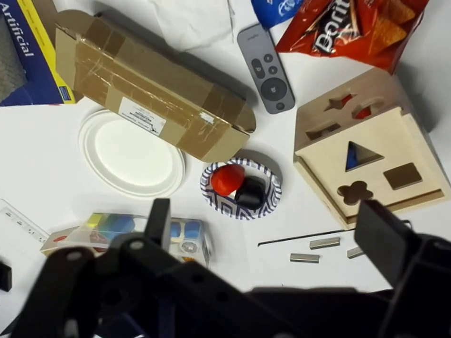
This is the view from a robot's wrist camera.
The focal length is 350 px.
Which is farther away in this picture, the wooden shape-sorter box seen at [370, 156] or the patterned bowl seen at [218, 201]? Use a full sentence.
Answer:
As for the wooden shape-sorter box seen at [370, 156] and the patterned bowl seen at [218, 201], the farther away is the patterned bowl.
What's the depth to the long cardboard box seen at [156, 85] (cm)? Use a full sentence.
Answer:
The long cardboard box seen at [156, 85] appears at a camera distance of 49.0 cm.
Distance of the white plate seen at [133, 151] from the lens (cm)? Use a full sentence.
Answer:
From the lens, the white plate seen at [133, 151] is about 69.2 cm away.
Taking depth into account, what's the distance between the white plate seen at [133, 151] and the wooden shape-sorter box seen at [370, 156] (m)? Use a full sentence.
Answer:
The distance separating the white plate seen at [133, 151] and the wooden shape-sorter box seen at [370, 156] is roughly 0.429 m.
